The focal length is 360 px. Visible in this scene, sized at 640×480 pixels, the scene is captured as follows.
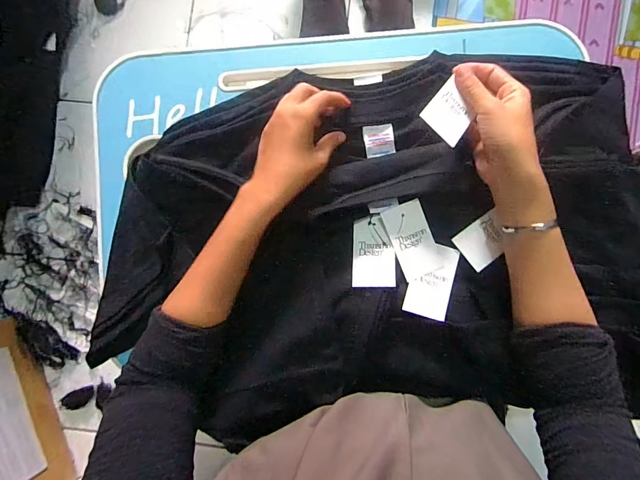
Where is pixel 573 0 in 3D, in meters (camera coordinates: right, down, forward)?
(0.478, -0.450, 0.641)

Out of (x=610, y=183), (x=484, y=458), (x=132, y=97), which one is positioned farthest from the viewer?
(x=132, y=97)

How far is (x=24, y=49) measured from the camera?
65.4 centimetres

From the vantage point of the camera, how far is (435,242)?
1.263ft

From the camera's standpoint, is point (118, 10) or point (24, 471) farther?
point (118, 10)

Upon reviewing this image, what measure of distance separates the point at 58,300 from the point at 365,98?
655 mm

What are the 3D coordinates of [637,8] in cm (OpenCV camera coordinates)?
(59.2, -43.0, 62.5)

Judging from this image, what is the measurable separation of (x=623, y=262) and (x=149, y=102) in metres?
0.571

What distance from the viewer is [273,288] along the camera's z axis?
0.381m

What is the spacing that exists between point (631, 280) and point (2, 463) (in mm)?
862

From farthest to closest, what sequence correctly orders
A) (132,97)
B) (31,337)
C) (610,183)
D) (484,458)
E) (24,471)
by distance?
(31,337), (24,471), (132,97), (610,183), (484,458)

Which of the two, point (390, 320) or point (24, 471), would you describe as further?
point (24, 471)

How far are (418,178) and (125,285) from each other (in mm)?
343

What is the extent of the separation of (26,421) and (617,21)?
1.245m

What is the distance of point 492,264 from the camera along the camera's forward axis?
0.373m

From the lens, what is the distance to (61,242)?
27.57 inches

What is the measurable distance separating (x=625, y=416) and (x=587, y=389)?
3.6cm

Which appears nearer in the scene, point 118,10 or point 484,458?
point 484,458

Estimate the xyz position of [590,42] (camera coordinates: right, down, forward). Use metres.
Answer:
(0.506, -0.369, 0.634)

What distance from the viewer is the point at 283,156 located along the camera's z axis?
351 mm

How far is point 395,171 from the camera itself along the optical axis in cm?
39.1

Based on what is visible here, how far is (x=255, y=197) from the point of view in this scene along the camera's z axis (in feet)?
1.159

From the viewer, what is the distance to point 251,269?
0.378 metres
